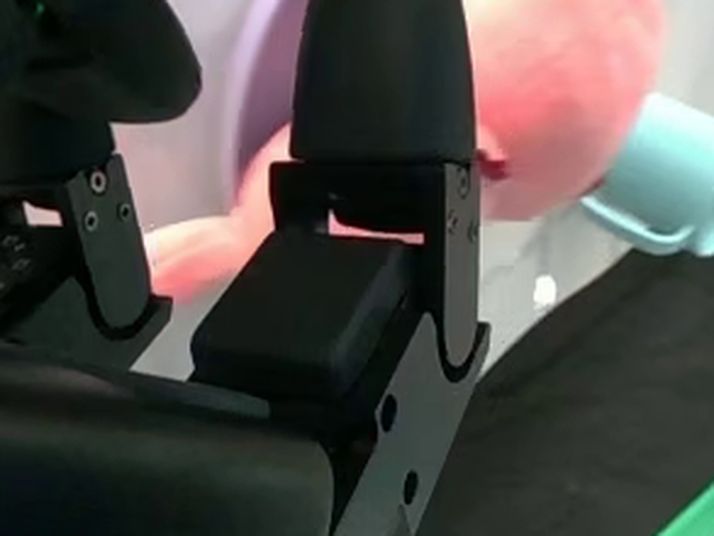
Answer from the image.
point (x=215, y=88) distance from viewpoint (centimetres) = 35
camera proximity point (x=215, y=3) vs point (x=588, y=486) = point (x=215, y=3)
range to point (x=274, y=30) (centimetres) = 33
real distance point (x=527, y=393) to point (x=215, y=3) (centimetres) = 72
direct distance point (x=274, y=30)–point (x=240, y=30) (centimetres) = 2
